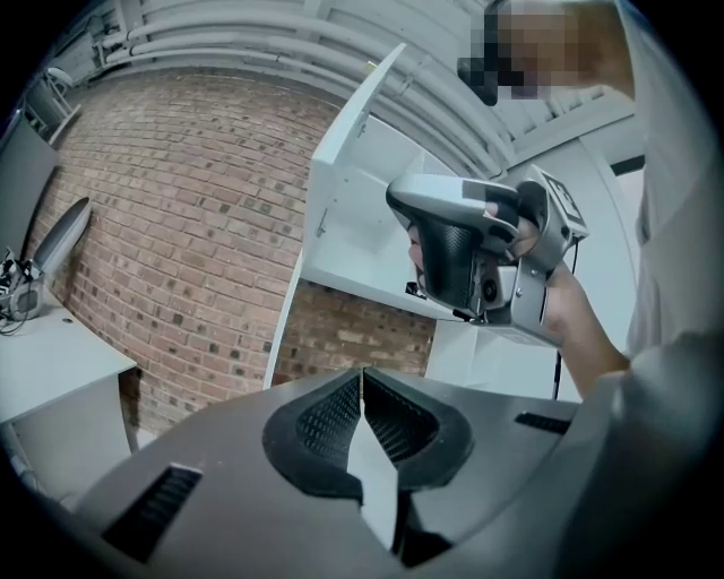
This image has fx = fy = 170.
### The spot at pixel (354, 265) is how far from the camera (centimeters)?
About 67.6 centimeters

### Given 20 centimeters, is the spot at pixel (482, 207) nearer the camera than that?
Yes

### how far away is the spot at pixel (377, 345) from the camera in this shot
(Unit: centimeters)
About 77.5 centimeters

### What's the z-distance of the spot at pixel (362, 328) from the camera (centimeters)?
About 75.0 centimeters

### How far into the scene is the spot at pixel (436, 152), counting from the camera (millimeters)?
About 1131 millimeters

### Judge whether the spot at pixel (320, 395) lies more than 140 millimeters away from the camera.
No

